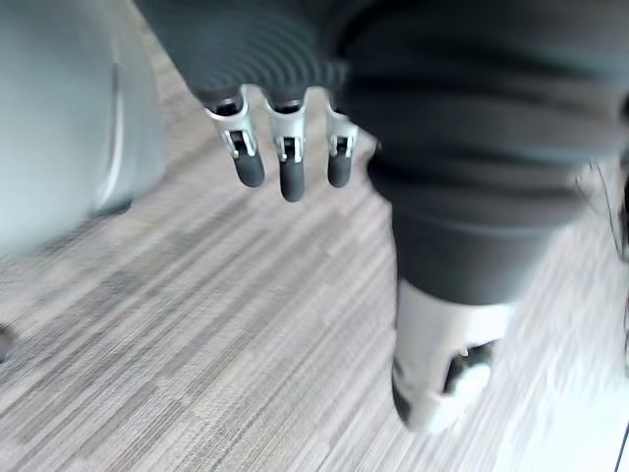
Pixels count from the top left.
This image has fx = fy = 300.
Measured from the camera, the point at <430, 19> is 11.1 centimeters away.
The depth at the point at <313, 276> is 80.3 centimeters.
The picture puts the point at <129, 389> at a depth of 55.0 centimeters.
